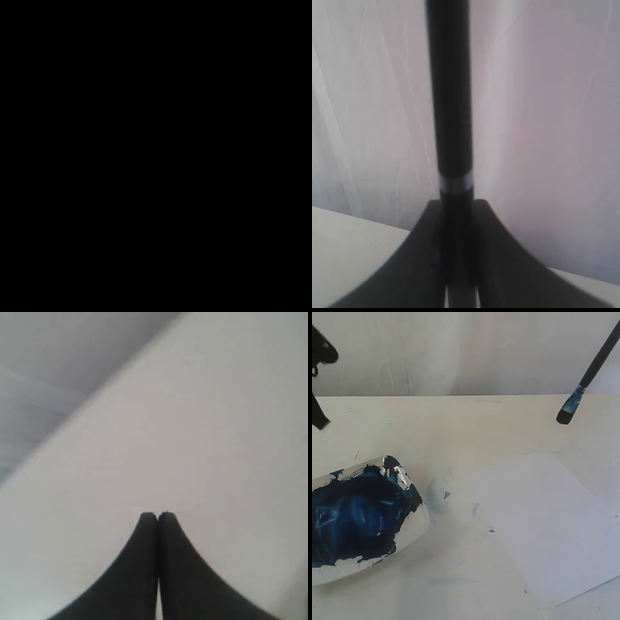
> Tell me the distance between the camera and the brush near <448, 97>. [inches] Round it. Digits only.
3
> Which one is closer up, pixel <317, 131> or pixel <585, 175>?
pixel <585, 175>
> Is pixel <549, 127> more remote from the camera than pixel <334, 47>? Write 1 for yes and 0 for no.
0
